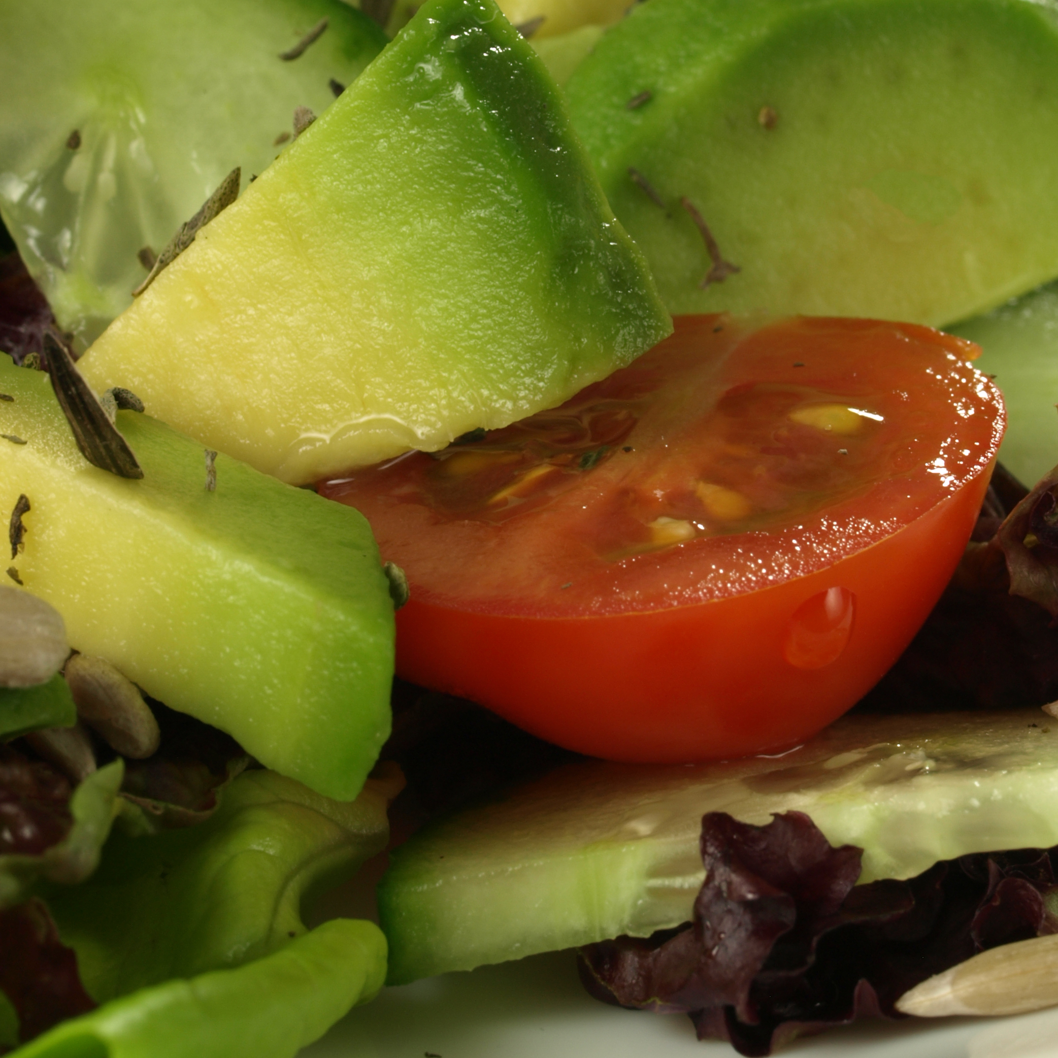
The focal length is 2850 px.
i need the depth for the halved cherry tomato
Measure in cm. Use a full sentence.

As far as I can tell, the halved cherry tomato is 12.4 cm from the camera.

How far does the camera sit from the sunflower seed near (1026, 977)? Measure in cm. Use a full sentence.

The camera is separated from the sunflower seed near (1026, 977) by 12.0 cm.

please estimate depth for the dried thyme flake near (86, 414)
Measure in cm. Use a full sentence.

The estimated depth of the dried thyme flake near (86, 414) from the camera is 12.1 cm.

